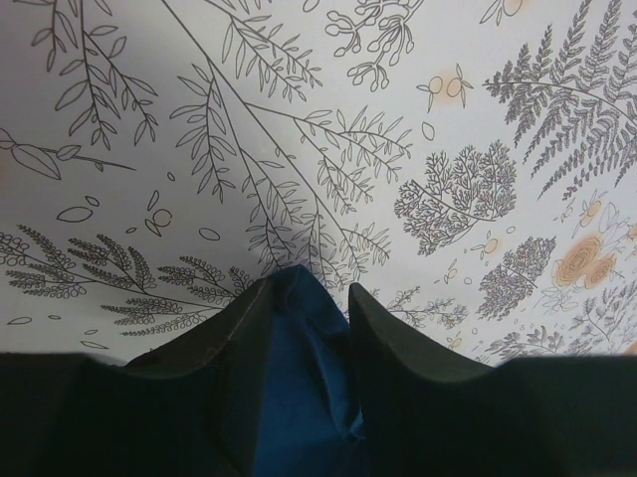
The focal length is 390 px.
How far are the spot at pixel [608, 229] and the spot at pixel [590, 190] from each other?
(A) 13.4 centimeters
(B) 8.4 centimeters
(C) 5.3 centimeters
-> (C)
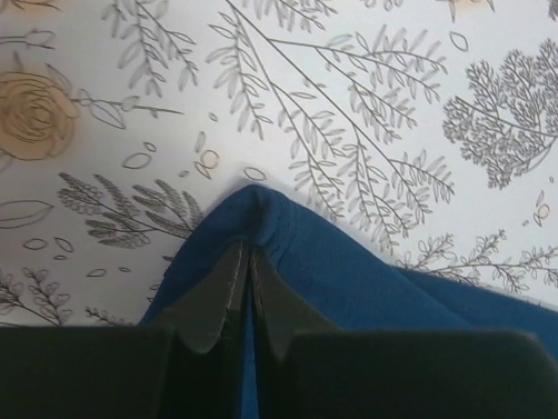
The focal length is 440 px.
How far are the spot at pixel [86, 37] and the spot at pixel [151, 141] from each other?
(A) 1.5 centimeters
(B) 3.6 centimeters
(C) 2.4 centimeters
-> (B)
